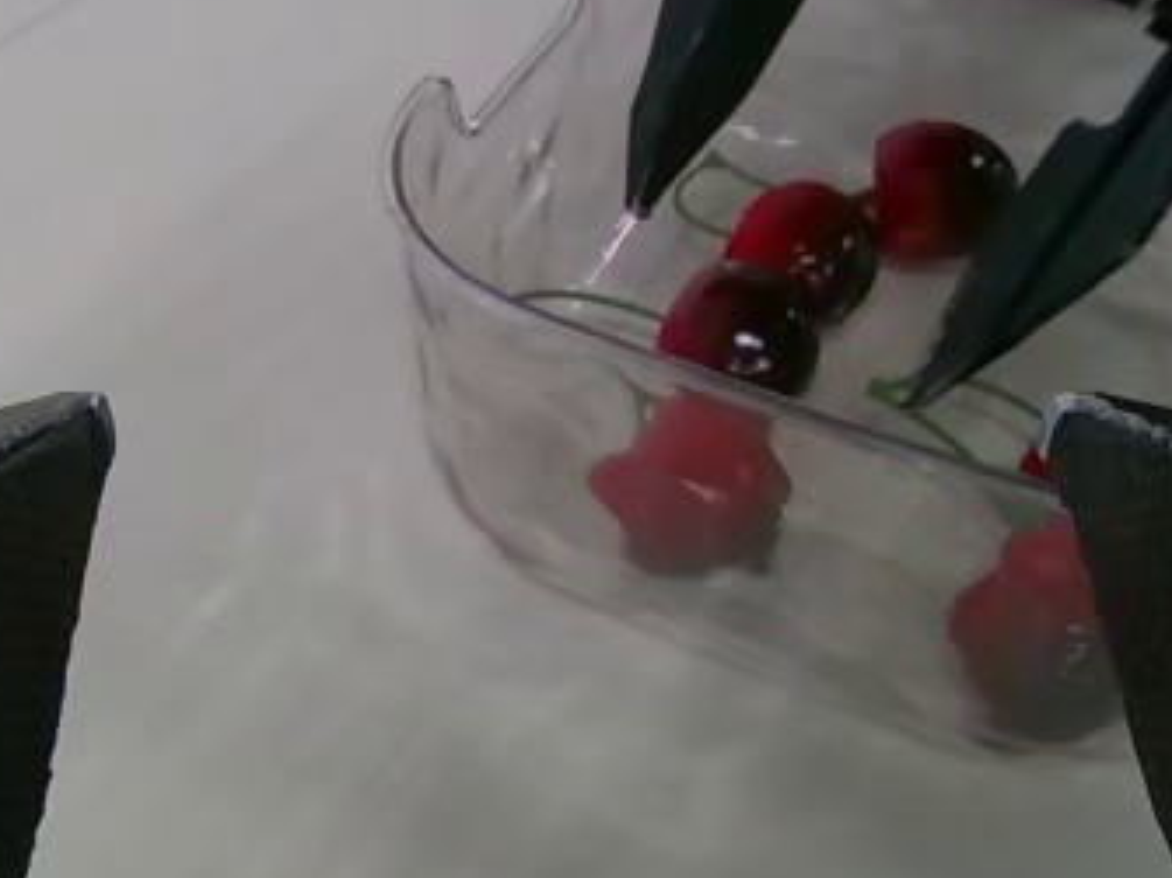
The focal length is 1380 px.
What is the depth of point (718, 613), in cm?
23.1
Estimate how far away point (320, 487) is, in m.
0.252
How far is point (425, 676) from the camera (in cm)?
22.6
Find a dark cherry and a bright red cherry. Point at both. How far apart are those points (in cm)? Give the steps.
Dark cherry: at (806, 232), depth ≈ 27.1 cm
Bright red cherry: at (946, 180), depth ≈ 27.9 cm
Offset in the image plane ≈ 3.3 cm
Depth offset = 27.9 - 27.1 = 0.8 cm
Straight-line distance = sqrt(offset in the image plane^2 + depth offset^2) = sqrt(3.3^2 + 0.8^2) = 3.4 cm
